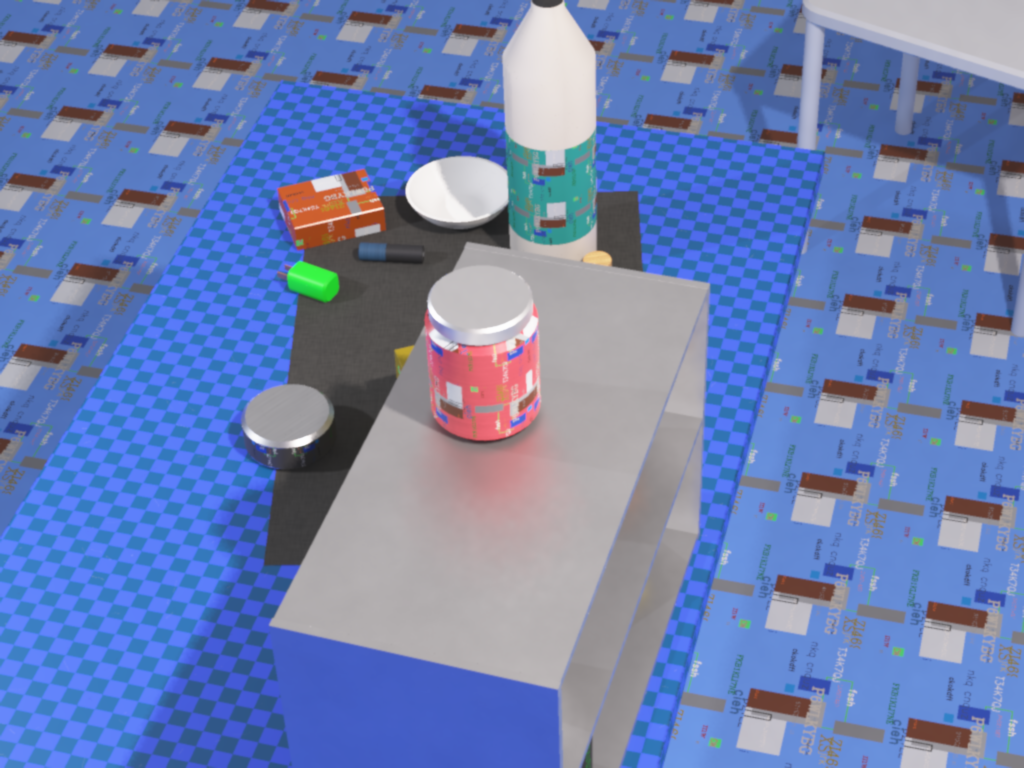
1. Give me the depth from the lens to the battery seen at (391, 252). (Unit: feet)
Approximately 7.0 ft
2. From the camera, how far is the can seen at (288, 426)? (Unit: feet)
Approximately 6.3 ft
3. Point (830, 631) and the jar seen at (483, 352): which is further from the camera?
Point (830, 631)
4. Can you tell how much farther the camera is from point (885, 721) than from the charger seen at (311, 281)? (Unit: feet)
Approximately 1.9 ft
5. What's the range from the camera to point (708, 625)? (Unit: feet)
Approximately 9.1 ft
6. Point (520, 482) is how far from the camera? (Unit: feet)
Approximately 4.9 ft
